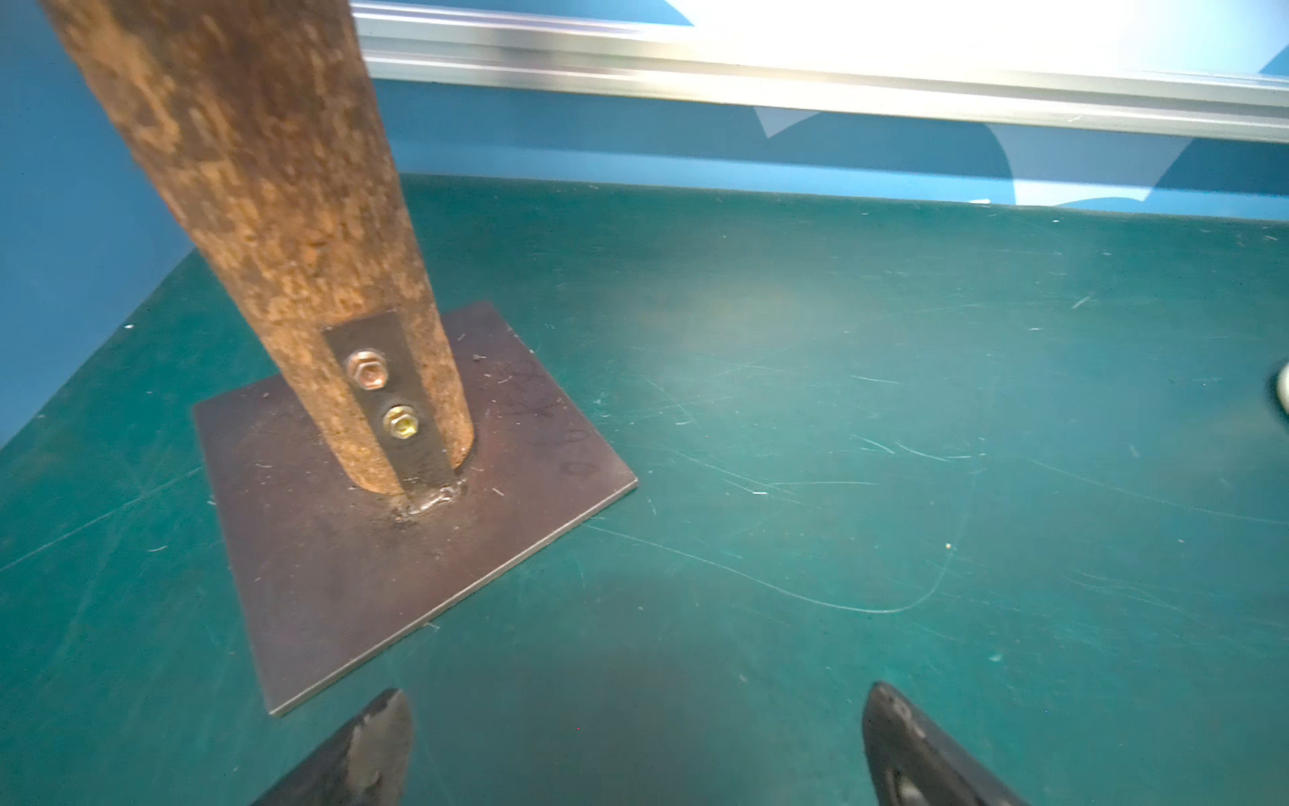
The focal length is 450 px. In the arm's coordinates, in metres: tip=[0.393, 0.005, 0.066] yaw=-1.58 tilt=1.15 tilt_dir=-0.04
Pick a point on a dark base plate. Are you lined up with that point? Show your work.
Dark base plate: at (346, 575)
Going straight down, the gripper lands at: (624, 738)
Gap right in the picture ≈ -0.098 m
Gap up in the picture ≈ 0.045 m
Picture right, in the arm's axes = (cos(yaw), sin(yaw)) = (cos(-1.58), sin(-1.58)) = (-0.009, -1.000)
Picture up, in the arm's axes = (-sin(yaw), cos(yaw)) = (1.000, -0.009)
Move = gap right × picture right + gap up × picture up = -0.098 × (-0.009, -1.000) + 0.045 × (1.000, -0.009) = (0.046, 0.098) m
New position = tip + move = (0.393, 0.005) + (0.046, 0.098) = (0.439, 0.103) m
Length of the move = √(0.046² + 0.098²) = 0.108 m
Lined up (within 0.02 m)? 0.108 ≥ 0.02, so no
